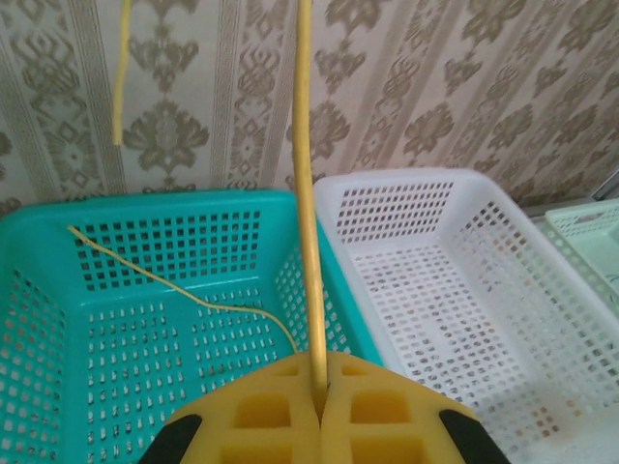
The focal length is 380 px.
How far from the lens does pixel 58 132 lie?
27.6cm

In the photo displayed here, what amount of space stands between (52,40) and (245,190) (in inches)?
7.32

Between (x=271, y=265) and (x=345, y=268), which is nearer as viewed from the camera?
(x=345, y=268)

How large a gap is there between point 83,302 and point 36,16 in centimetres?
24.4

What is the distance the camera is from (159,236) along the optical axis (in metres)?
0.353

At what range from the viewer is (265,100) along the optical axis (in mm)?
320

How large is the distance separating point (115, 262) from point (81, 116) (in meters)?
0.137

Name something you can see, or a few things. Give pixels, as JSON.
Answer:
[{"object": "yellow cable", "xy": [304, 193]}]

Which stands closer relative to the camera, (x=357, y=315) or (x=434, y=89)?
(x=357, y=315)

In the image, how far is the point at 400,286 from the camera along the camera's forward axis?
1.541 feet

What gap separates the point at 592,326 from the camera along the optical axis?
1.263 feet

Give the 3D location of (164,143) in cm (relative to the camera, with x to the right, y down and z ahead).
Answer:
(-12.5, -7.5, 31.6)

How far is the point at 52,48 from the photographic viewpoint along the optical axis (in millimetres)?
235

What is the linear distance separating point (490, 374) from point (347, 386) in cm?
41.6

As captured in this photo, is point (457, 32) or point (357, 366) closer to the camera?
point (357, 366)

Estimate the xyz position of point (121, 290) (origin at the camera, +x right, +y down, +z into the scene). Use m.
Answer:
(-0.190, 0.057, 0.371)

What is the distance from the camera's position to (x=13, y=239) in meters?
0.282

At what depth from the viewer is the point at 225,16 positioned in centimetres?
25.8
